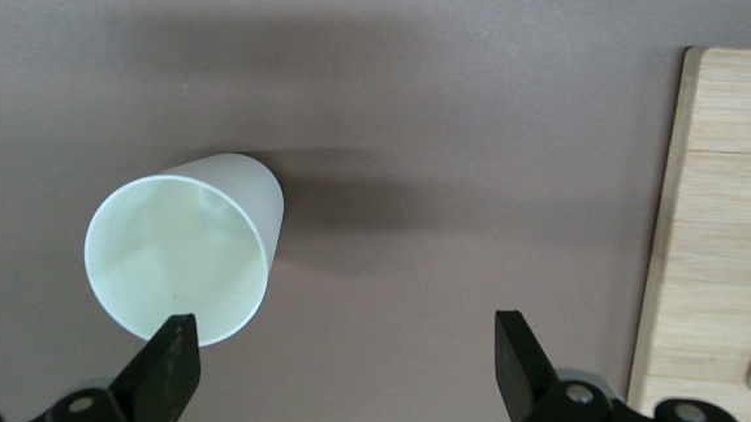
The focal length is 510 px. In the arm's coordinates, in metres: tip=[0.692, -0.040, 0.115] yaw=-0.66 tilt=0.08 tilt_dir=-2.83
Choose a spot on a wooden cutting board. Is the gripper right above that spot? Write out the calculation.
Wooden cutting board: pixel (721, 258)
Spot straight below the gripper: (367, 206)
Error right in the picture ~ 0.190 m
Error up in the picture ~ -0.026 m
Picture right, in the arm's axes = (cos(yaw), sin(yaw)) = (cos(-0.66), sin(-0.66)) = (0.790, -0.613)
Picture up, in the arm's axes = (-sin(yaw), cos(yaw)) = (0.613, 0.790)
Move = error right * picture right + error up * picture up = 0.190 * (0.790, -0.613) + (-0.026) * (0.613, 0.790) = (0.134, -0.137) m
New position = tip + move = (0.692, -0.040) + (0.134, -0.137) = (0.826, -0.177) m
Length of the move = sqrt(0.134**2 + (-0.137)**2) = 0.192 m
Lined up (within 0.02 m)? 0.192 >= 0.02, so no
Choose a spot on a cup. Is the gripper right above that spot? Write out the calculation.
Cup: pixel (184, 240)
Spot straight below the gripper: (367, 206)
Error right in the picture ~ -0.095 m
Error up in the picture ~ -0.010 m
Picture right, in the arm's axes = (cos(yaw), sin(yaw)) = (cos(-0.66), sin(-0.66)) = (0.790, -0.613)
Picture up, in the arm's axes = (-sin(yaw), cos(yaw)) = (0.613, 0.790)
Move = error right * picture right + error up * picture up = -0.095 * (0.790, -0.613) + (-0.010) * (0.613, 0.790) = (-0.081, 0.050) m
New position = tip + move = (0.692, -0.040) + (-0.081, 0.050) = (0.611, 0.010) m
Length of the move = sqrt((-0.081)**2 + 0.050**2) = 0.095 m
Lined up (within 0.02 m)? 0.095 >= 0.02, so no
